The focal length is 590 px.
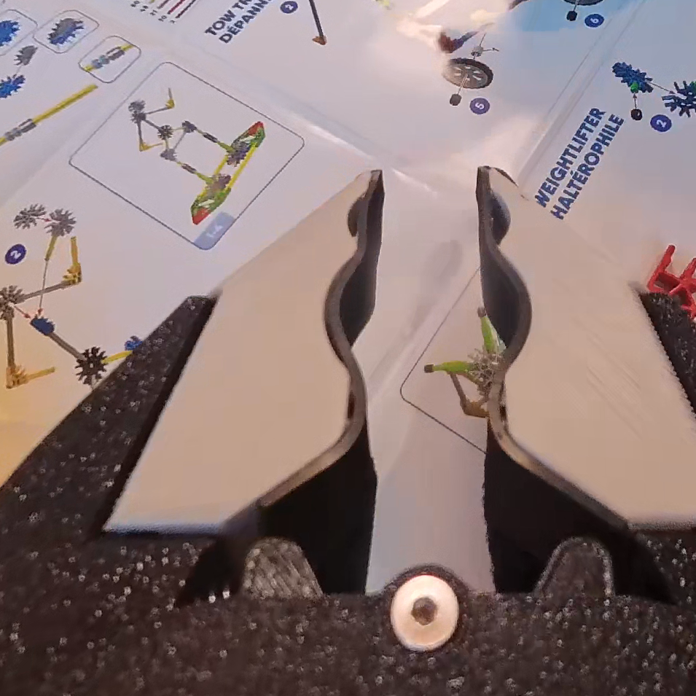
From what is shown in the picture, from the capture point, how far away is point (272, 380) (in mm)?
85

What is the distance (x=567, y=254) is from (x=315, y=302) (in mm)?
45

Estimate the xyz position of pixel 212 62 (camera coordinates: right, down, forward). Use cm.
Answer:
(-5.1, -10.9, 21.5)

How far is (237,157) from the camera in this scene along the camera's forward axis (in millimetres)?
202

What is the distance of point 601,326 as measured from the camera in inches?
3.38

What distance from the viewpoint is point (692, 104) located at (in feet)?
0.57

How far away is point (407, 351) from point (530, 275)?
7.9cm

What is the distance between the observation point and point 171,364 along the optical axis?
8.9 cm

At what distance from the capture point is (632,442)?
71mm

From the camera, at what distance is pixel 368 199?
12.1 cm

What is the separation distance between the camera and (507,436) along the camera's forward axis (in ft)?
0.24

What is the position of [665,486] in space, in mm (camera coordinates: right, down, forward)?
(36, 15, 66)

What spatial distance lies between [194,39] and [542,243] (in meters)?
0.18

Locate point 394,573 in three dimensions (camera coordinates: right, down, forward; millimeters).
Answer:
(13, 54, 160)

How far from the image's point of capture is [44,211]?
210mm
